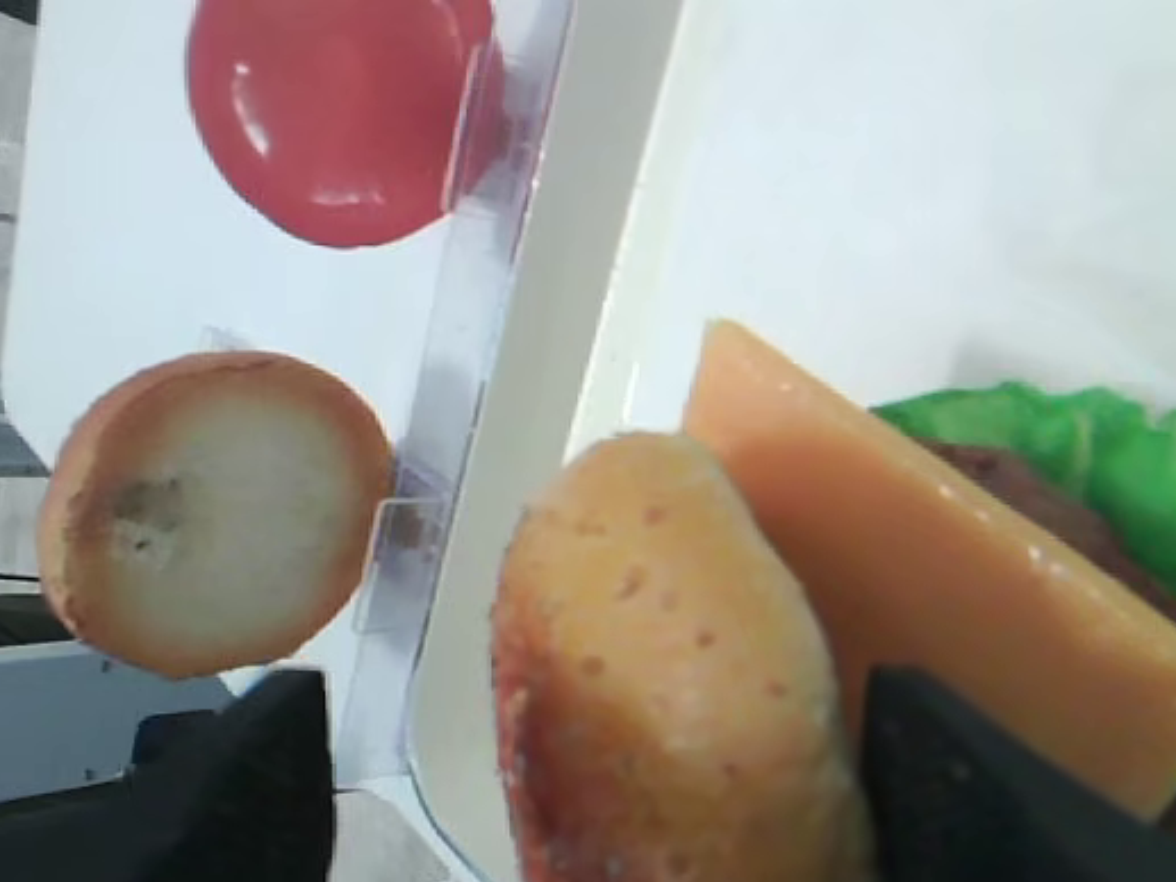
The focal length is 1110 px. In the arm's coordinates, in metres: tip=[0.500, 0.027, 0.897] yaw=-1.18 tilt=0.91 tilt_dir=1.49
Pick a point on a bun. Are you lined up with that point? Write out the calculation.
Bun: pixel (674, 842)
Going straight down, the gripper lands at: (594, 737)
Gap right in the picture ≈ 0.017 m
Gap up in the picture ≈ -0.006 m
Picture right, in the arm's axes = (cos(yaw), sin(yaw)) = (cos(-1.18), sin(-1.18)) = (0.381, -0.925)
Picture up, in the arm's axes = (-sin(yaw), cos(yaw)) = (0.925, 0.381)
Move = gap right × picture right + gap up × picture up = 0.017 × (0.381, -0.925) + (-0.006) × (0.925, 0.381) = (0.001, -0.018) m
New position = tip + move = (0.500, 0.027) + (0.001, -0.018) = (0.501, 0.009) m
Distance to move = √(0.001² + (-0.018)²) = 0.018 m
Lined up (within 0.02 m)? 0.018 < 0.02, so yes
